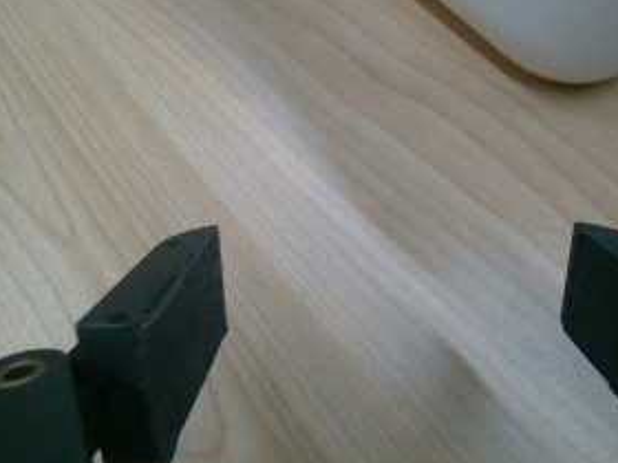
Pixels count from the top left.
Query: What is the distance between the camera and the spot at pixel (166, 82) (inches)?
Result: 6.3 inches.
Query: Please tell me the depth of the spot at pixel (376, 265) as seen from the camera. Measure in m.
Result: 0.133 metres.
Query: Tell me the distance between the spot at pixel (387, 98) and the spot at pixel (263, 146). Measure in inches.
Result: 1.8 inches.
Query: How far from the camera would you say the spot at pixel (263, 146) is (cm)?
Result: 15.1 centimetres.
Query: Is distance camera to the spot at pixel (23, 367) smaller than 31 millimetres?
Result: Nope.
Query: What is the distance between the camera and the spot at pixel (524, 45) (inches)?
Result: 5.9 inches.
